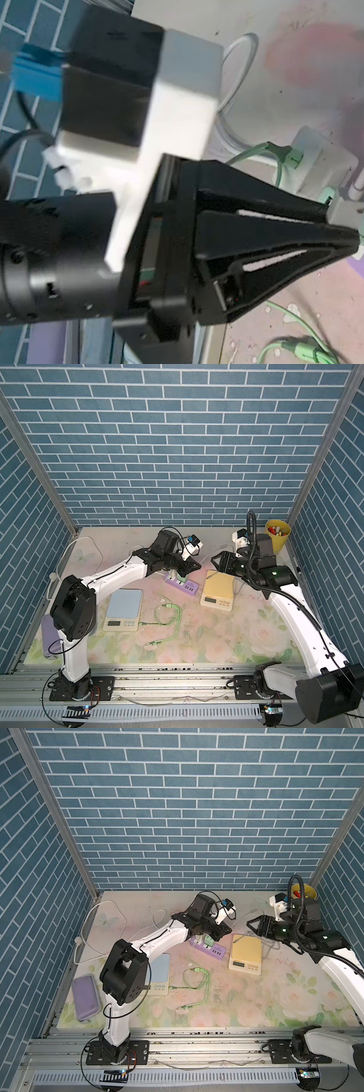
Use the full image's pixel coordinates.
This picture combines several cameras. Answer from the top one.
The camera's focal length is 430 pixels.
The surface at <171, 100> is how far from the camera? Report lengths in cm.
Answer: Somewhere near 14 cm.
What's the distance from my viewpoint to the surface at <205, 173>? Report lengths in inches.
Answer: It's 8 in away.
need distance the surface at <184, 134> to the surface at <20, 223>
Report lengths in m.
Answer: They're about 0.09 m apart.
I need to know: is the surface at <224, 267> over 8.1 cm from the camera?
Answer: Yes
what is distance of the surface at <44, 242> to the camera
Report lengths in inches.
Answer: Roughly 8 in.
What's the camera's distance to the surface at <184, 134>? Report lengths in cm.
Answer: Depth: 15 cm.
